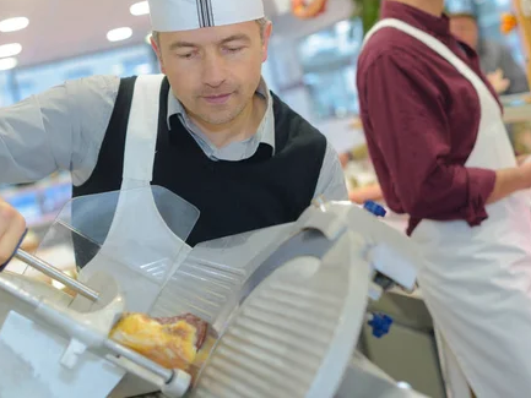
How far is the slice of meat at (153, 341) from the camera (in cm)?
81.3
